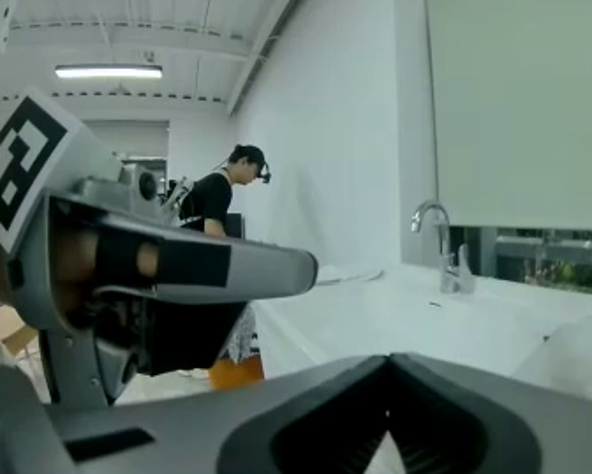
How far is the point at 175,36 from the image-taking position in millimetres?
2306

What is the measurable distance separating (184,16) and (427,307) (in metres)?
3.03

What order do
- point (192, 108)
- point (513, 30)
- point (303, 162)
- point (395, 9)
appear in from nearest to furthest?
point (513, 30) < point (395, 9) < point (303, 162) < point (192, 108)

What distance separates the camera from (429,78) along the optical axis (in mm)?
873

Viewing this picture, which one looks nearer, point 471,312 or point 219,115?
point 471,312

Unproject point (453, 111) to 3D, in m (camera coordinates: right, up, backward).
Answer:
(0.548, 0.466, -0.781)

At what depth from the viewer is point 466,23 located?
0.66 meters

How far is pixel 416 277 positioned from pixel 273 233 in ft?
5.54

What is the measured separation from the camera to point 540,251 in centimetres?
93.5

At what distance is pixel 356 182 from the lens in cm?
111.3

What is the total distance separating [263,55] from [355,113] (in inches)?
82.51

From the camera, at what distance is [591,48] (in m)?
0.30

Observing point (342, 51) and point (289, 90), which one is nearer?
point (342, 51)

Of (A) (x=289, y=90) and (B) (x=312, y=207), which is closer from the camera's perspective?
(B) (x=312, y=207)

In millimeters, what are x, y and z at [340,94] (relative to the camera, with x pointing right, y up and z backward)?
(185, 698, -1192)

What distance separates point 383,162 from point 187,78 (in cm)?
353.9

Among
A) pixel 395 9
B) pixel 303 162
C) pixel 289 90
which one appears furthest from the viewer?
pixel 289 90

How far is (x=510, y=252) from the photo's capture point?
1089 mm

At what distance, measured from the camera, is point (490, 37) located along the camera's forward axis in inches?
22.95

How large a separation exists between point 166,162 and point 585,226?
4.74 meters

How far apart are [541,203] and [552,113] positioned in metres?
0.27

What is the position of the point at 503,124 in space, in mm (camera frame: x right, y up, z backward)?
(622, 360, -608)

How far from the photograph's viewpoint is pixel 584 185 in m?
0.40
